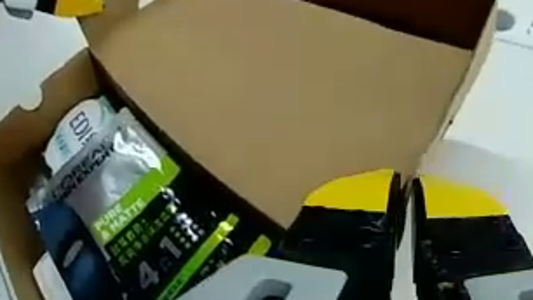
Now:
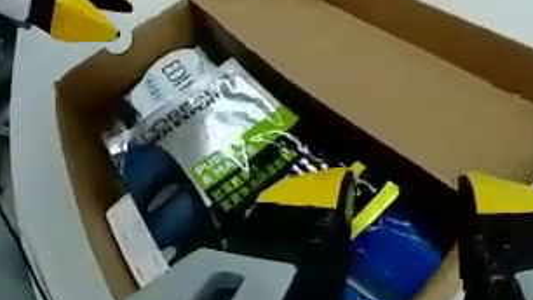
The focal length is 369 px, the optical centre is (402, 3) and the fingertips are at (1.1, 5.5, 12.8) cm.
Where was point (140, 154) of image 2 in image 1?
[52, 211]
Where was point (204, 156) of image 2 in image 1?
[102, 211]
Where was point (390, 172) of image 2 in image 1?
[258, 224]
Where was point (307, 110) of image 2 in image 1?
[184, 161]
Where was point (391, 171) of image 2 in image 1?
[257, 223]
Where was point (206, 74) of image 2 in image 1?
[105, 125]
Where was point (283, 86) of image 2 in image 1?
[161, 136]
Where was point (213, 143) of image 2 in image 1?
[109, 198]
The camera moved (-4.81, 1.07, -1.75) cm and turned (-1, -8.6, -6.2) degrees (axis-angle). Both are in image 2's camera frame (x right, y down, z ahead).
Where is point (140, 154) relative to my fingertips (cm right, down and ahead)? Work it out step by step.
In image 1: (52, 211)
Lens distortion: too large to triangulate
Depth by eye ≈ 17.1 cm
Right of the camera ≈ -16.2 cm
Down from the camera ≈ 9.3 cm
From the fingertips = (right, down, depth) - fingertips = (-16.2, 9.3, 17.1) - (1.1, 5.5, 12.8) = (-17.3, 3.8, 4.3) cm
Between the fingers? no
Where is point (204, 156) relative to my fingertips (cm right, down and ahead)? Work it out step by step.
In image 1: (102, 211)
Lens distortion: too large to triangulate
Depth by eye ≈ 17.6 cm
Right of the camera ≈ -11.3 cm
Down from the camera ≈ 8.7 cm
From the fingertips = (right, down, depth) - fingertips = (-11.3, 8.7, 17.6) - (1.1, 5.5, 12.8) = (-12.4, 3.2, 4.8) cm
Between the fingers? no
